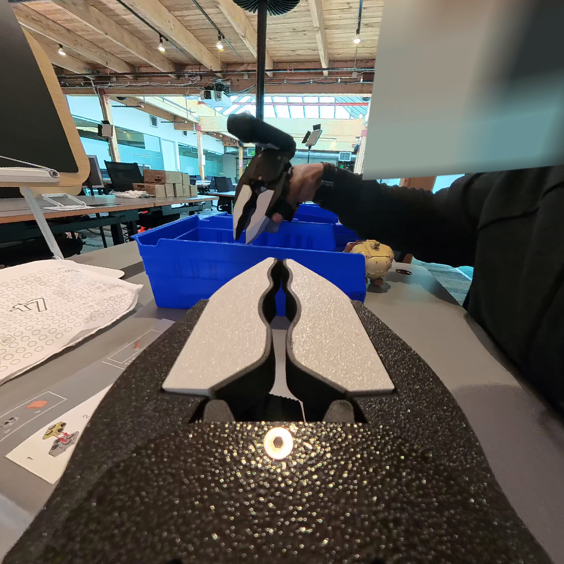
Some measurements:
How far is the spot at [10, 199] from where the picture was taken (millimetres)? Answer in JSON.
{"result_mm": 1657}
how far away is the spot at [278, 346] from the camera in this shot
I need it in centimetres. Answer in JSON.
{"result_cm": 27.1}
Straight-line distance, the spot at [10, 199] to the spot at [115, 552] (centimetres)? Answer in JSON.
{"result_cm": 255.8}
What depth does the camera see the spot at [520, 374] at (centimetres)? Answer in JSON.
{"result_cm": 25.5}
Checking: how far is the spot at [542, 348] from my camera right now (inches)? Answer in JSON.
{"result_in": 9.0}
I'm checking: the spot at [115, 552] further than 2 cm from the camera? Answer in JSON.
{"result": true}
